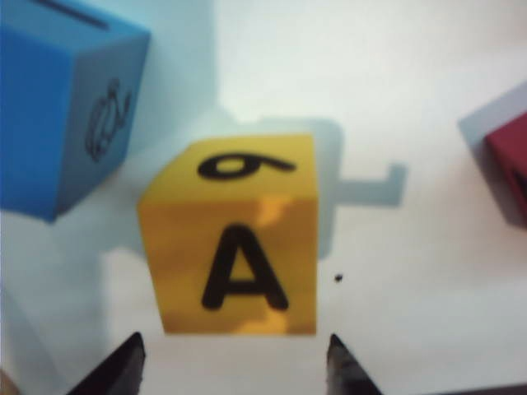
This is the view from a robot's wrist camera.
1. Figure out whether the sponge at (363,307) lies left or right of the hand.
This photo doesn't show any sponge.
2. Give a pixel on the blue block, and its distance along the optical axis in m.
(58,108), 0.089 metres
